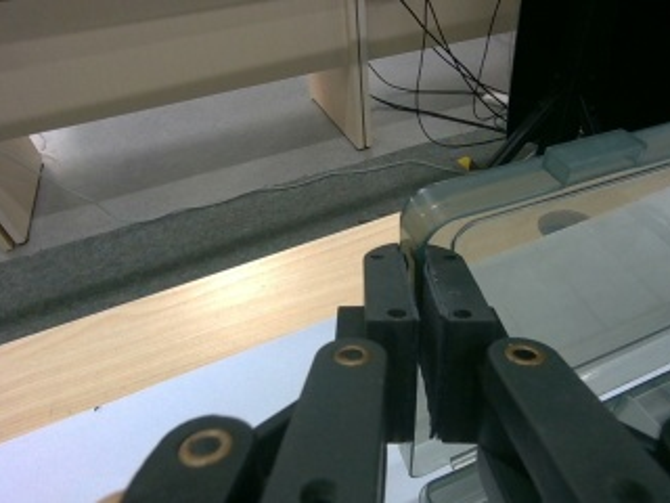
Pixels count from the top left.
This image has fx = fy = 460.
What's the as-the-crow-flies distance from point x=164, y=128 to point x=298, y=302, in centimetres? Approximately 190.2 cm.
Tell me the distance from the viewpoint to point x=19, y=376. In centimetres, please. Approximately 31.0 cm.
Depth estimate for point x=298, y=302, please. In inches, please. Approximately 13.0 in.
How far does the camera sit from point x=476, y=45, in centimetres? Approximately 182.9 cm.
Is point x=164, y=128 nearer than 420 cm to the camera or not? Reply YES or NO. YES.
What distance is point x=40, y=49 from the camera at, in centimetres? Approximately 119.5 cm.
